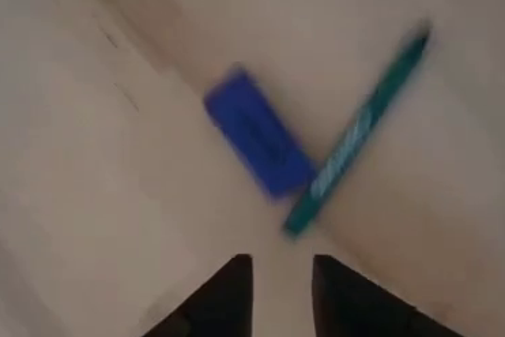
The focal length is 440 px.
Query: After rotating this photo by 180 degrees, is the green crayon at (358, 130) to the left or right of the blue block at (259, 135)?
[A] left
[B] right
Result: A
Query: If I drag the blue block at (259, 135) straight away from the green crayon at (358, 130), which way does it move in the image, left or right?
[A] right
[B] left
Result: B
